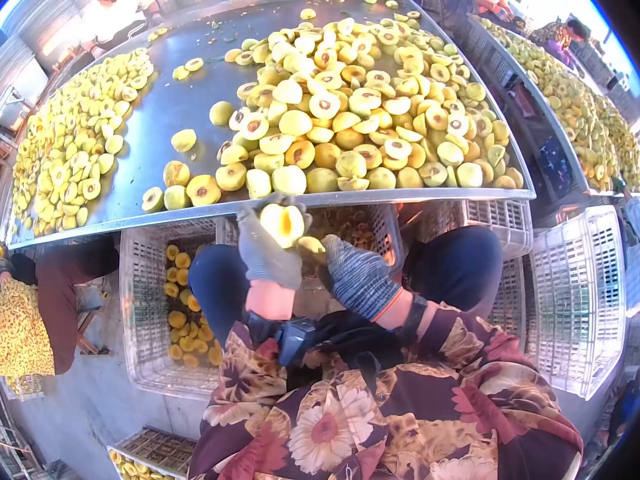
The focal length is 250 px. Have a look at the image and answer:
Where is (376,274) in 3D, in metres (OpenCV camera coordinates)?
(0.078, 0.048, 0.333)

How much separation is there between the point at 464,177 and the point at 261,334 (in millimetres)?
480

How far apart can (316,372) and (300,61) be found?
634 millimetres

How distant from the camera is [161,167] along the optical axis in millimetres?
489

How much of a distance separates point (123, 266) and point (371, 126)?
757 millimetres

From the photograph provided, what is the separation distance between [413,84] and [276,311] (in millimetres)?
564

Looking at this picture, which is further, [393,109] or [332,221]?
[332,221]

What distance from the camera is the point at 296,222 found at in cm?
34.0

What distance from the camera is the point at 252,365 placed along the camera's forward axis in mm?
279

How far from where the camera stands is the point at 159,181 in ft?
1.59

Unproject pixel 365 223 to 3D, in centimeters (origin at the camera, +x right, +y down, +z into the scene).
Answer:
(14.8, -5.5, 79.8)

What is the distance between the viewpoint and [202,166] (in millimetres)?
492

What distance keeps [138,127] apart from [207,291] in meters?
0.57

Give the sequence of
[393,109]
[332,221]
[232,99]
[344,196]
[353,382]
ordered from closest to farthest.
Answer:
[353,382] → [344,196] → [393,109] → [232,99] → [332,221]

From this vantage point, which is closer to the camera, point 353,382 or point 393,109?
point 353,382

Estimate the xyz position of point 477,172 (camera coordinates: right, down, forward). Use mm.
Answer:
(334, -141, 428)

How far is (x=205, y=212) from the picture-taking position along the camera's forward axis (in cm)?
40.8

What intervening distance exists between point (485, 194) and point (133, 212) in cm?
79.3

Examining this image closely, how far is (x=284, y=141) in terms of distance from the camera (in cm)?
44.5

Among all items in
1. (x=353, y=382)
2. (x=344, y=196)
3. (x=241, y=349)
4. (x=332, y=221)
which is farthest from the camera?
(x=332, y=221)

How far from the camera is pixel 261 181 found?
0.43m

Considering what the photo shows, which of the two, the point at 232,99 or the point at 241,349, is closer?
the point at 241,349

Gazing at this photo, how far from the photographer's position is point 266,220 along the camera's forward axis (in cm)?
31.9
